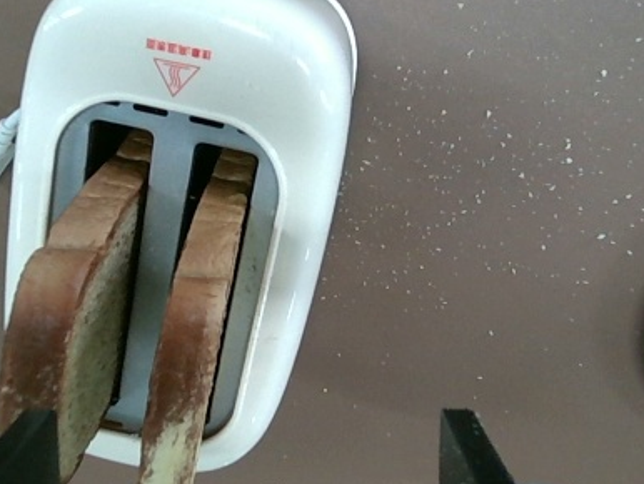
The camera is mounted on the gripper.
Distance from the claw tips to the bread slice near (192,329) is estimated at 4.0 centimetres.
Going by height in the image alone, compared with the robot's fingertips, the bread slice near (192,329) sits higher.
